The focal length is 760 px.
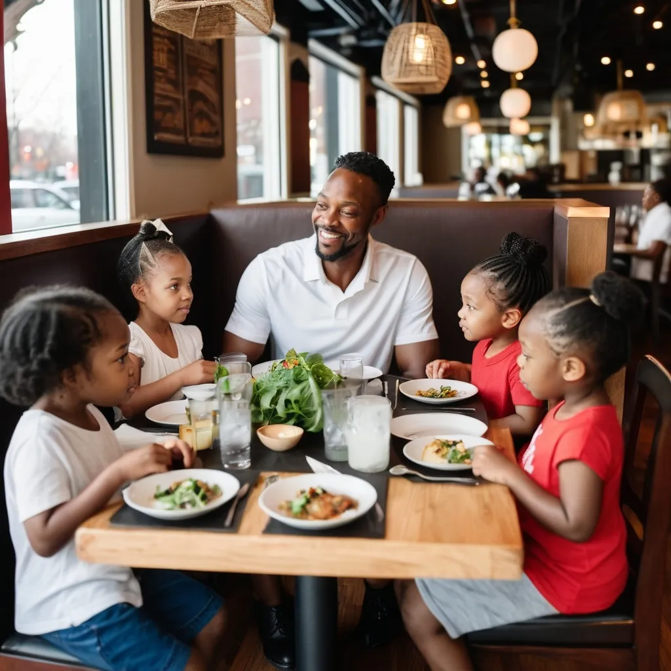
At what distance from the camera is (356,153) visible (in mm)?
2625

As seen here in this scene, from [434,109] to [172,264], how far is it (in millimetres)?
14849

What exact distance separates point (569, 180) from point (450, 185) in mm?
5431

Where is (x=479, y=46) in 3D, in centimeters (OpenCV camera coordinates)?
(181, -362, 949)

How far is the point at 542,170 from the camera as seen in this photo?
1405 centimetres

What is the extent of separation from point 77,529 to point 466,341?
224 cm

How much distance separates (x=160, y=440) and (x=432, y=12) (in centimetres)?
384

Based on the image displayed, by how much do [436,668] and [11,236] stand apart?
1.56 m

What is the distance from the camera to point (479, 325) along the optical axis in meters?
2.17

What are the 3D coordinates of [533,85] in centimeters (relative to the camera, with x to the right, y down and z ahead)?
(382, -482, 1459)

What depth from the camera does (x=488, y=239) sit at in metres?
3.19

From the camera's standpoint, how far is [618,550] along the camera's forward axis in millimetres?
1485

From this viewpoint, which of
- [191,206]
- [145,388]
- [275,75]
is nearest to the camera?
[145,388]

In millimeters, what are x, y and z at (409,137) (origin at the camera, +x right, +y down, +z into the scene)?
(1412, -3797, 14500)

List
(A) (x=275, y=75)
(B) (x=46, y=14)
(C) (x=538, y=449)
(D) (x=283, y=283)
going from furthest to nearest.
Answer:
(A) (x=275, y=75) > (B) (x=46, y=14) > (D) (x=283, y=283) > (C) (x=538, y=449)

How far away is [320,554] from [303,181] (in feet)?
18.9

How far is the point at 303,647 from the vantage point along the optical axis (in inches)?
62.2

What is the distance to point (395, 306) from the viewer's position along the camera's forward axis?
2.61 m

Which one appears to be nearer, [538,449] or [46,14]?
[538,449]

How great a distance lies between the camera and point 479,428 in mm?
1687

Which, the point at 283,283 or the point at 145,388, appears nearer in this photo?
the point at 145,388

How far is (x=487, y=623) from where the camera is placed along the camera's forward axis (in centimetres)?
149

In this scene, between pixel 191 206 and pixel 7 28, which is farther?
pixel 191 206
